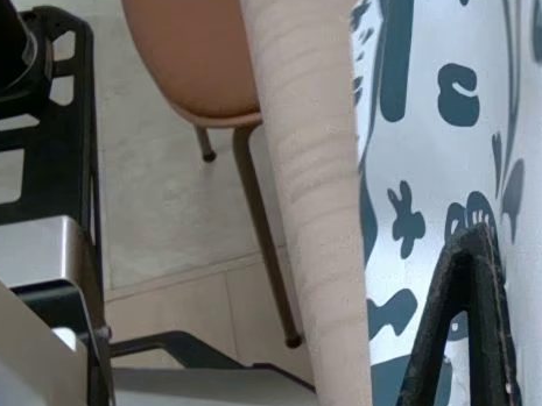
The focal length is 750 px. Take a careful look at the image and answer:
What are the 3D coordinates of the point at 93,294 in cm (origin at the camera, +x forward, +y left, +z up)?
(55.2, 11.8, -6.5)

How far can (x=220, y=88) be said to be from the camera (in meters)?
0.81

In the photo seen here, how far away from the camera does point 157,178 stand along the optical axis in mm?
1431

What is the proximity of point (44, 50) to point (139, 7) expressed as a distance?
0.29 metres

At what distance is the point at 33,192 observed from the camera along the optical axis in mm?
589

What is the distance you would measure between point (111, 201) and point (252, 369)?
0.63 m

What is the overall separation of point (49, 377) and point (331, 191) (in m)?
0.22

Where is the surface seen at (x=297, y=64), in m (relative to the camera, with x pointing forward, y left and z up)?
(0.387, -0.016, 0.069)

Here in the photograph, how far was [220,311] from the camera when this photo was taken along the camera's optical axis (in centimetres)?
122.4

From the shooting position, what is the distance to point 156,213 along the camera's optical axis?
4.537 ft

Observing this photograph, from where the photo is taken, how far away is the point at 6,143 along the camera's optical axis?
2.053ft

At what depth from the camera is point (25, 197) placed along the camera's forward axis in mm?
588

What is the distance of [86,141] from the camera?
617 millimetres

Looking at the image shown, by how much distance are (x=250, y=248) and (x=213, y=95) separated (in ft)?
1.66

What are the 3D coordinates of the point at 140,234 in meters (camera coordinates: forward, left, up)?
(1.364, 0.213, -0.056)

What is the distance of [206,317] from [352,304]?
0.95m

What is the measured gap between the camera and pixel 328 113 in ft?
1.18
